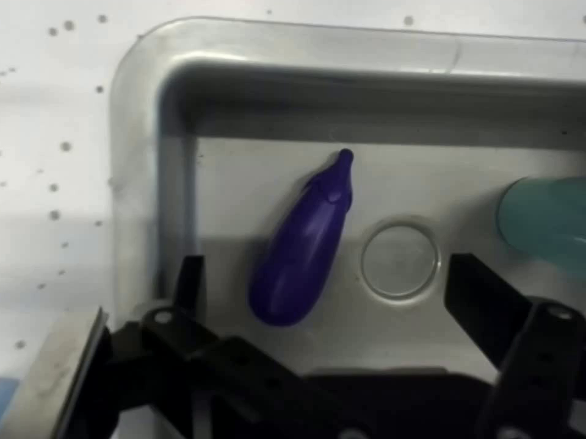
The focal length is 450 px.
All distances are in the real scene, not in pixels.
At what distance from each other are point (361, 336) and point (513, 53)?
138 mm

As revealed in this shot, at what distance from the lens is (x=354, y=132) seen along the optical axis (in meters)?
0.210

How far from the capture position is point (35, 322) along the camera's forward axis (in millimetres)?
145

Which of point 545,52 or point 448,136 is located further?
point 448,136

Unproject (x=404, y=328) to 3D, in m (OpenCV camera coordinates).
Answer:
(0.055, 0.054, 0.227)

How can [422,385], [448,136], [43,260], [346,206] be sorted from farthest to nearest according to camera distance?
1. [448,136]
2. [346,206]
3. [43,260]
4. [422,385]

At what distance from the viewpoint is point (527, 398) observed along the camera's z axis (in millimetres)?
81

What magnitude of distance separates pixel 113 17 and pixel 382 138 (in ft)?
0.416

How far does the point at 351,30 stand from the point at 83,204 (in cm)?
10.3

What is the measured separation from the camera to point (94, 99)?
0.449 feet

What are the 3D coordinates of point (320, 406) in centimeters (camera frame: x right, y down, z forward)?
(0.5, 3.2, 7.8)

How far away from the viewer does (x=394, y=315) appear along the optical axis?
0.225 m

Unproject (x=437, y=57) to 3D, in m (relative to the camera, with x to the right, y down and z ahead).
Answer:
(0.046, -0.052, 0.148)

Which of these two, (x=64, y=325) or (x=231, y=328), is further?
(x=231, y=328)

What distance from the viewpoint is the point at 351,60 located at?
0.472 ft

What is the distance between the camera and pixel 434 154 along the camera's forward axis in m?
0.219

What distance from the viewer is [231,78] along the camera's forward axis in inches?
5.93

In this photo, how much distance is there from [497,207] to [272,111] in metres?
0.120

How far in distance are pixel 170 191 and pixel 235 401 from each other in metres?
0.094

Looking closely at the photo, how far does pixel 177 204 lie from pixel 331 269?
8.2cm

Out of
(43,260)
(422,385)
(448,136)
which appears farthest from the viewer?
(448,136)

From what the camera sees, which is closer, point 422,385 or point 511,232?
point 422,385

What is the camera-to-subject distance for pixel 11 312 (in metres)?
0.144
